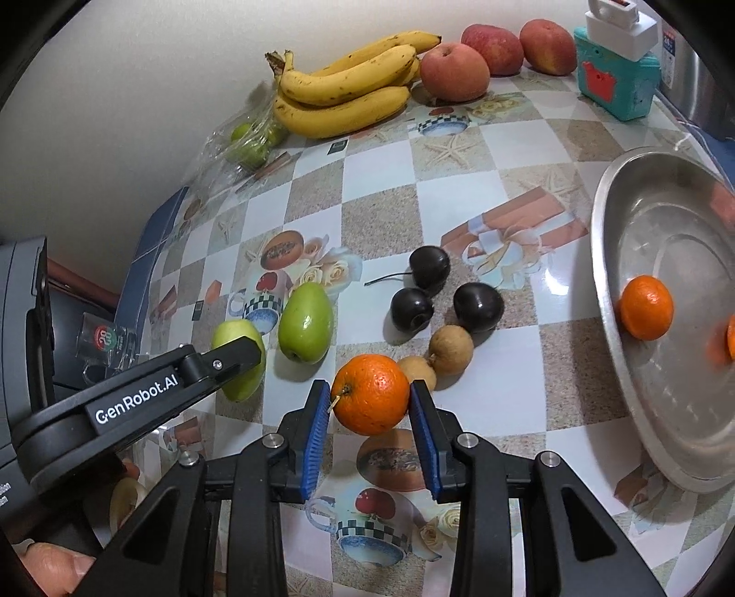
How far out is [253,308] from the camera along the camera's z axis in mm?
245

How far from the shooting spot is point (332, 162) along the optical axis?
25.7cm

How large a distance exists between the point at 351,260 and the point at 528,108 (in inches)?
9.12

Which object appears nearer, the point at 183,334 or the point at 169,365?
the point at 169,365

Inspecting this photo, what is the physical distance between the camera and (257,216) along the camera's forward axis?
0.285m

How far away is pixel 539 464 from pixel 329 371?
0.497 ft

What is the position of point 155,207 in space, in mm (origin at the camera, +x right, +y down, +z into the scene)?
(-544, -280, 538)

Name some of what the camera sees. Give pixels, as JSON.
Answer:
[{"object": "teal box", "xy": [616, 82]}, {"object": "steel tray", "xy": [611, 294]}]

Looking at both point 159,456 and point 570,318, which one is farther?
point 159,456

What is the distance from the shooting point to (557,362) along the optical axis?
13.1cm

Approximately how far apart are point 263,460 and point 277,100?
37.6 centimetres

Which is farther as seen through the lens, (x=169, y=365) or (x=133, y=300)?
(x=133, y=300)

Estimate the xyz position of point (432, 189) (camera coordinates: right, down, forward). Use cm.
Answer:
(5.1, -9.7, 19.7)

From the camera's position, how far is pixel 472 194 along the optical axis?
18.2 cm

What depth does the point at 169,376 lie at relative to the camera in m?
0.077

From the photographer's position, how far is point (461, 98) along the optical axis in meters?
0.208

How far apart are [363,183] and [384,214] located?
0.046 m

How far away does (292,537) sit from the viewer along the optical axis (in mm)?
160
